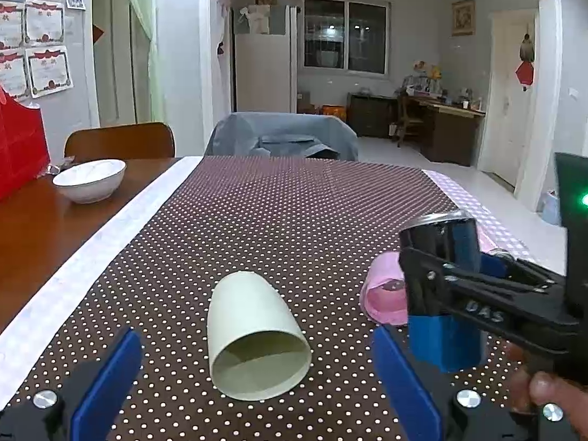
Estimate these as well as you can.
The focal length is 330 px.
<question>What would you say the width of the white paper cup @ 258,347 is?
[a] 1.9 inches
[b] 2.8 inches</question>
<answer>b</answer>
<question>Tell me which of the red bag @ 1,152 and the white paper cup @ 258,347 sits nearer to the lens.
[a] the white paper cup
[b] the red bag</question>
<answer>a</answer>
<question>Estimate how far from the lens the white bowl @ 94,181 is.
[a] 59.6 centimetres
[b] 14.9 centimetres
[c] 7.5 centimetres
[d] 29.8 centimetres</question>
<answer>a</answer>
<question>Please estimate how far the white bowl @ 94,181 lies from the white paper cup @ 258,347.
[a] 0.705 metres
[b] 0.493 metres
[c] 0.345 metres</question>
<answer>b</answer>
